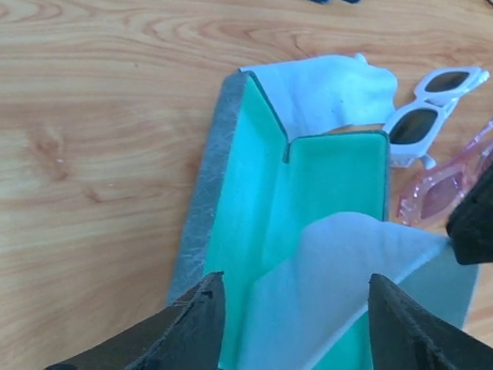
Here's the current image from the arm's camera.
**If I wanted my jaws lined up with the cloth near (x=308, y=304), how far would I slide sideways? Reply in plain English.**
For the fingers to line up with the cloth near (x=308, y=304), the hand should shift 0.2 inches right.

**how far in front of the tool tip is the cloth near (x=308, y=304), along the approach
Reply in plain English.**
The remaining forward travel before the fingers are even with the cloth near (x=308, y=304) is 0.6 inches.

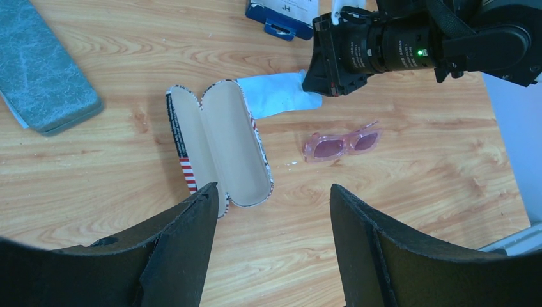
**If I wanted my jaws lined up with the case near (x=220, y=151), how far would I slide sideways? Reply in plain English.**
For the fingers to line up with the case near (x=220, y=151), the hand should shift 2.7 inches left.

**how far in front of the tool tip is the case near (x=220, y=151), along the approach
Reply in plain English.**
The remaining forward travel before the fingers are even with the case near (x=220, y=151) is 5.6 inches.

